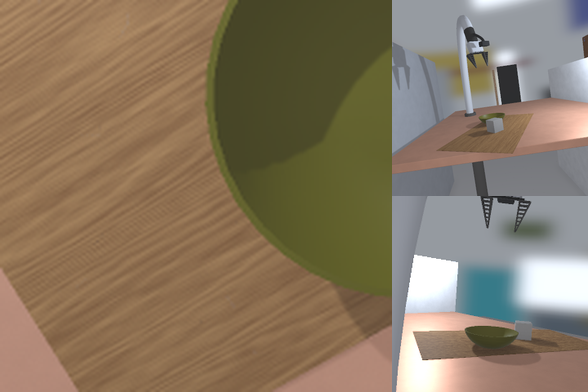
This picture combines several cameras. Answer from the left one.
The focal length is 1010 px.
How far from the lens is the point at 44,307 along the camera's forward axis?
0.45 m

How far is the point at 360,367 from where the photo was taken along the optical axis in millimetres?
425

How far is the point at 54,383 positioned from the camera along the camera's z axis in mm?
457

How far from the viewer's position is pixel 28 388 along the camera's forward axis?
1.511 feet
